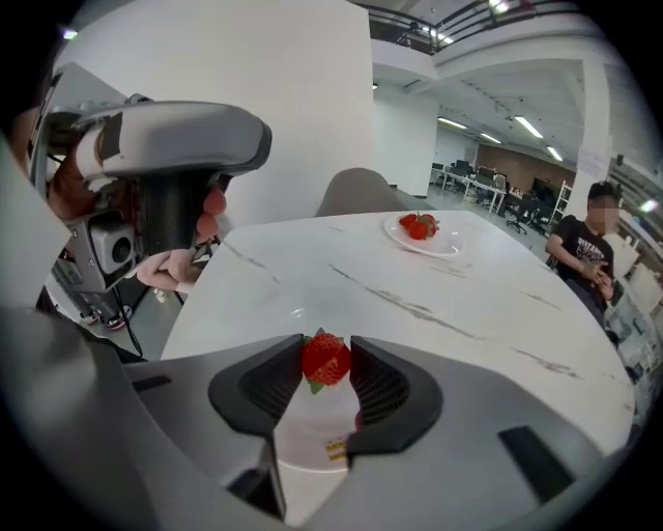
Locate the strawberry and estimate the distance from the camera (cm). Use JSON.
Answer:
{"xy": [325, 360], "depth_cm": 9.5}

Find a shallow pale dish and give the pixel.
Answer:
(309, 442)

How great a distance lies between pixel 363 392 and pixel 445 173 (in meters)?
6.695

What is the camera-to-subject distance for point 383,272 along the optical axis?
20.2cm

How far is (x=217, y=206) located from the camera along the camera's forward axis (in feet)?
0.293

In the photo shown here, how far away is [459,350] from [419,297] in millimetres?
71

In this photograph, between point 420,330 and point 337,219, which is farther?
point 337,219

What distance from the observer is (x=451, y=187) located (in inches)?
183.27

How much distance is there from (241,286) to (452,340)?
24.8cm

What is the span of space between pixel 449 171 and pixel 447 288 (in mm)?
6591

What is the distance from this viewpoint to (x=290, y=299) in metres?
0.172

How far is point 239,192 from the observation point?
964 mm

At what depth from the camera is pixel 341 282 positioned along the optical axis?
19.1 cm

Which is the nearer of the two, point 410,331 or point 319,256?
point 410,331

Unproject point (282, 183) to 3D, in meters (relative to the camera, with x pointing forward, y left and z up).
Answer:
(0.988, 0.334, 0.548)

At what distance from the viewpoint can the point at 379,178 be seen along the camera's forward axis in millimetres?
685

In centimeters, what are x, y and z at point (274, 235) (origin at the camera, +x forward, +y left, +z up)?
(29.2, 11.0, 5.1)

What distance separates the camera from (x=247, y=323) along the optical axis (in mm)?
147

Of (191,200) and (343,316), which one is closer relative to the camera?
(191,200)
